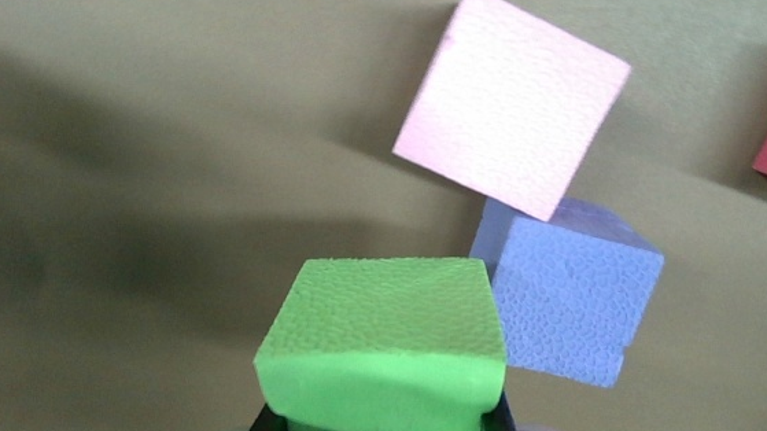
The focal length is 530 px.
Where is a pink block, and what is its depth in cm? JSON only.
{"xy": [515, 96], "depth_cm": 17.1}
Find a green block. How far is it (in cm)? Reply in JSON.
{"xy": [382, 356], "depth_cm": 12.3}
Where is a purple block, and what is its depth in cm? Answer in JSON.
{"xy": [574, 277], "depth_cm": 16.6}
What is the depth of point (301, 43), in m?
0.226
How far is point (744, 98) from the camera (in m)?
0.236
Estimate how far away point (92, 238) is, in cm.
24.5
